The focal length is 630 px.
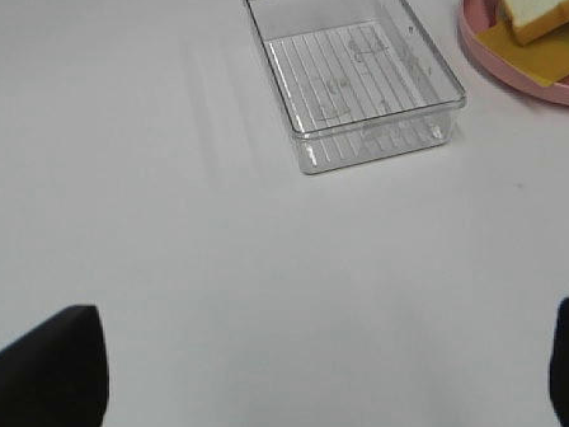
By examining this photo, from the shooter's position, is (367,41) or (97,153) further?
(367,41)

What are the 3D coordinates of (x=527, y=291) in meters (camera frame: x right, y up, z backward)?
(0.157, -0.051, -0.401)

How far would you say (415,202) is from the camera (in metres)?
0.45

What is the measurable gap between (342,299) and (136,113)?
0.800 ft

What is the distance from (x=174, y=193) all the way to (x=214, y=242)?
5.5 cm

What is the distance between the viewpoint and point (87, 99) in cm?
54.2

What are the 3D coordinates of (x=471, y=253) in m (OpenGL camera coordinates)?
(0.128, -0.027, -0.422)

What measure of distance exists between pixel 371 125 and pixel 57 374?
36.3cm

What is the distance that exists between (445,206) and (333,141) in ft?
0.31

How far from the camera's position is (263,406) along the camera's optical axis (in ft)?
1.21

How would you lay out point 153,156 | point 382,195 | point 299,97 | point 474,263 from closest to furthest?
point 474,263 → point 382,195 → point 153,156 → point 299,97

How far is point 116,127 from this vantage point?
0.52 metres

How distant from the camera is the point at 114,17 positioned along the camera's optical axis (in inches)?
24.19

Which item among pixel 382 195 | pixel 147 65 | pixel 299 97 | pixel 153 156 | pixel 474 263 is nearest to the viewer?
pixel 474 263

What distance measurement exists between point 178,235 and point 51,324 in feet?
1.11

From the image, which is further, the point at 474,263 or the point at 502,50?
the point at 502,50

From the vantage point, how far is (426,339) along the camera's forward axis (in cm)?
38.5

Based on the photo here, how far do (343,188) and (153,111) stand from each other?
17.9cm

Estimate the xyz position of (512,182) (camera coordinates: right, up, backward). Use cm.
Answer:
(17.0, 2.3, -45.7)

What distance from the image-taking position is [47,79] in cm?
56.1

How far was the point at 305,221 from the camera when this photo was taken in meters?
0.45

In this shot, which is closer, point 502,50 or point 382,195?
point 382,195

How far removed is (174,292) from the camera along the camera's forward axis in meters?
0.42
